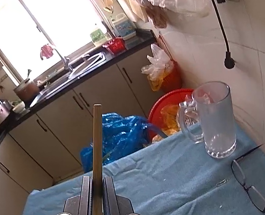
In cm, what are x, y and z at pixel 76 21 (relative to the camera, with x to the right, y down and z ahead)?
(-50.6, -87.0, 163.5)

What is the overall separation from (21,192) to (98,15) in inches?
67.98

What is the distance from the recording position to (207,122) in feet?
1.14

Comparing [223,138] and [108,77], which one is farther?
[108,77]

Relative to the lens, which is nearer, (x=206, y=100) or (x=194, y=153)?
(x=206, y=100)

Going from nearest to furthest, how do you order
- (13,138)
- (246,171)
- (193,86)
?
1. (246,171)
2. (193,86)
3. (13,138)

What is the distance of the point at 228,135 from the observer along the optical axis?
35.1cm

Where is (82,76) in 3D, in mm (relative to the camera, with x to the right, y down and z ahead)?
(-344, -224, 1274)

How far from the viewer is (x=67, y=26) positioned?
163.5cm

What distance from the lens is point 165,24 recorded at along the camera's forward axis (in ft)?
2.74

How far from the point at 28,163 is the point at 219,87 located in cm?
159.9

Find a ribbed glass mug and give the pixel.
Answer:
[214, 118]

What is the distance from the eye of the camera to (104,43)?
171.5cm

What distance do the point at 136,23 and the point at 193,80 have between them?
0.79 m

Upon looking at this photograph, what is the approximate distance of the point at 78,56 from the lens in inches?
68.69

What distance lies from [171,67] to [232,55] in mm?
606

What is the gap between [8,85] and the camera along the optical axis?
64.31 inches

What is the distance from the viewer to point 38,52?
5.483 ft
